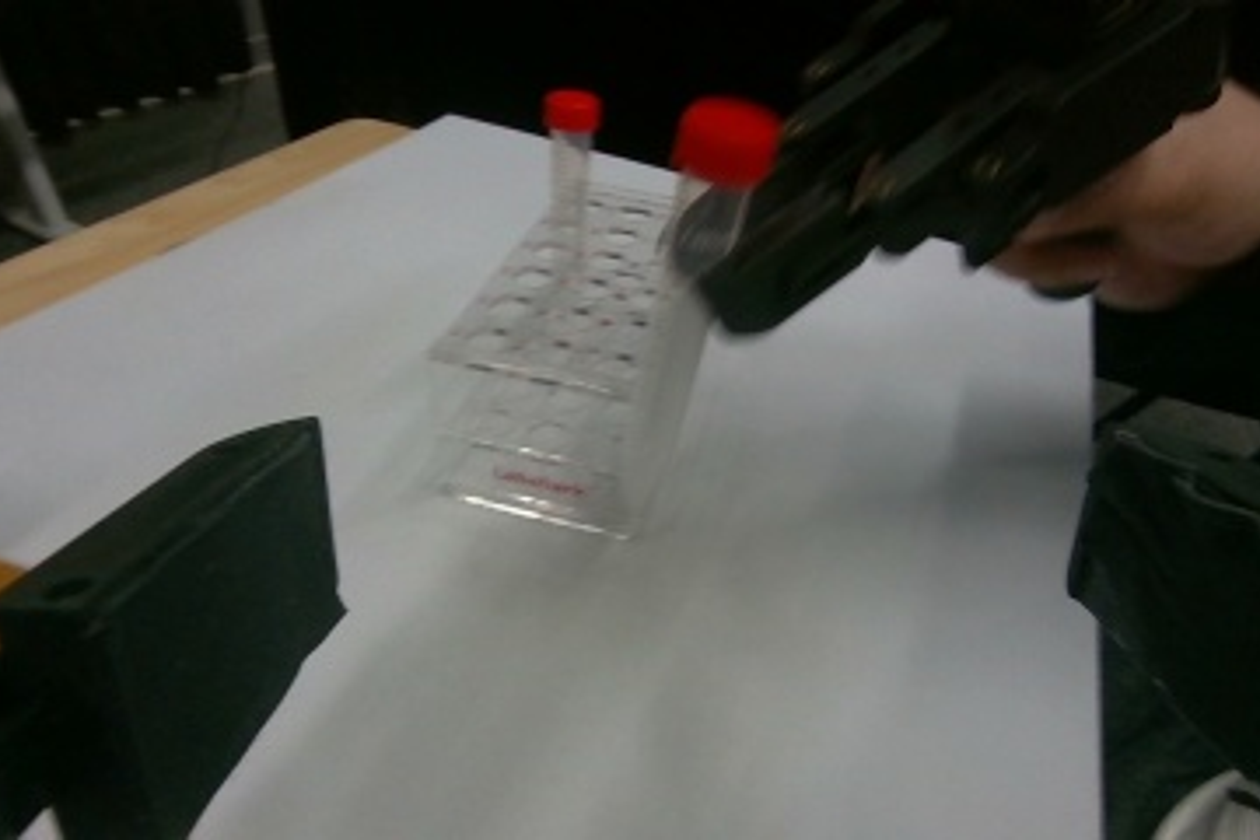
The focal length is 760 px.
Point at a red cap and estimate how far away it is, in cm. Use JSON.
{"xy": [726, 148], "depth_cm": 15.9}
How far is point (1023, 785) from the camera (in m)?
0.23
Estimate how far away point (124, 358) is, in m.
0.36
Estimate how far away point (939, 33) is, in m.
0.19
